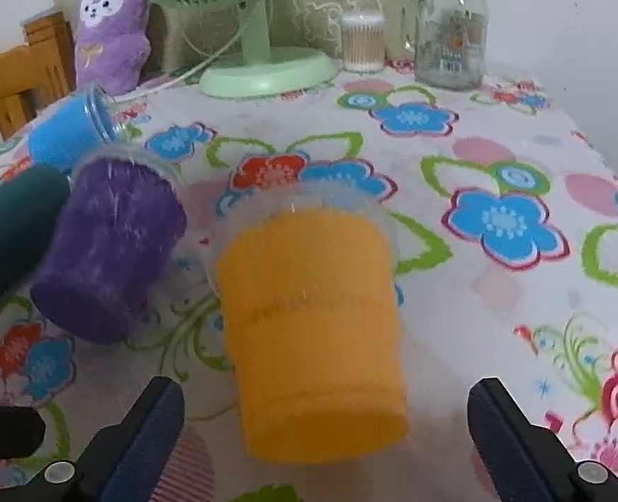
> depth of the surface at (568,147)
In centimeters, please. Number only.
33.4
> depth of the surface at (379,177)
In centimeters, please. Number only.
29.9
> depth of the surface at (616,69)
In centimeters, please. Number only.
49.8
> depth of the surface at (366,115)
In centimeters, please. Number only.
39.5
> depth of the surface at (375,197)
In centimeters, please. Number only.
27.9
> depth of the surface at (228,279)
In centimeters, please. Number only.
14.4
